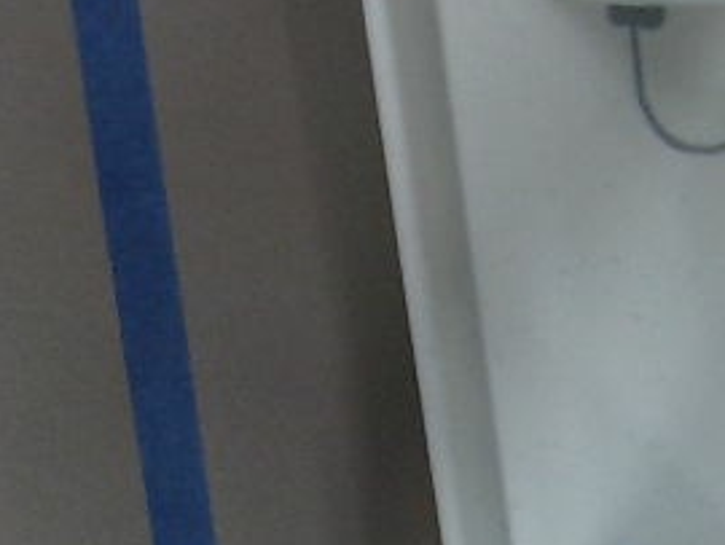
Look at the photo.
[INFO] depth at the surface at (551, 170): 19 centimetres
[INFO] 3D distance between the surface at (629, 479) and the surface at (629, 81): 6 centimetres
[INFO] the surface at (516, 350) z-depth: 19 centimetres
[INFO] range to the surface at (229, 234): 19 centimetres
[INFO] distance camera to the surface at (361, 500): 19 centimetres
